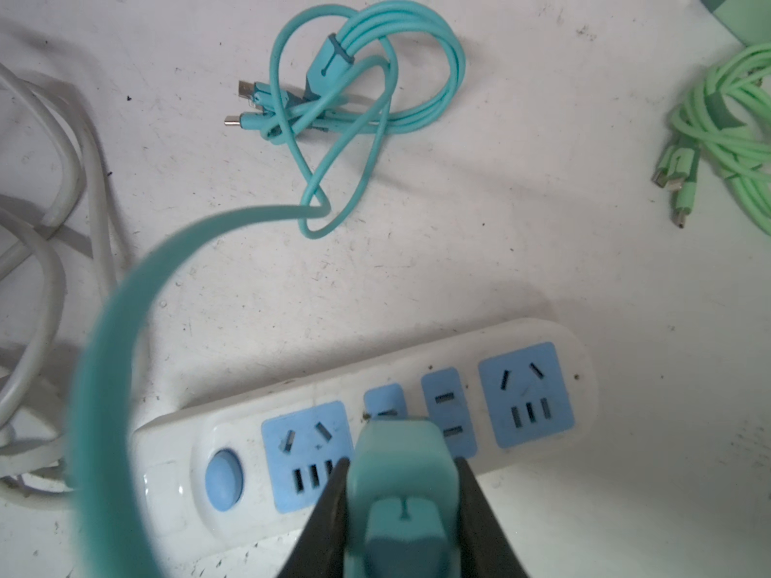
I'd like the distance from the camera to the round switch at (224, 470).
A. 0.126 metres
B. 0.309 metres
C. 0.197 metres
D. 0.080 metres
A
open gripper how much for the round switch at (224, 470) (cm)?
1.5 centimetres
